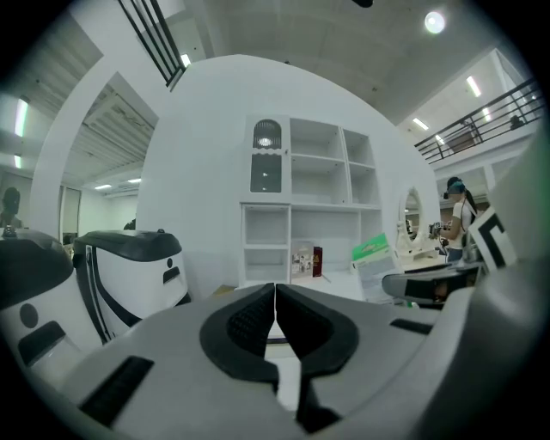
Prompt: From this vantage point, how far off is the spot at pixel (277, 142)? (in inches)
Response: 30.1 inches.

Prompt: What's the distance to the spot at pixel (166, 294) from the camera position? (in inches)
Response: 20.1 inches.

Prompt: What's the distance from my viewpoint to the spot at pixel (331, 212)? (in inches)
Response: 40.9 inches.

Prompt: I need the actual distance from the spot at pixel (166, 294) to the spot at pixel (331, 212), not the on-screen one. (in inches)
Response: 49.6 inches.

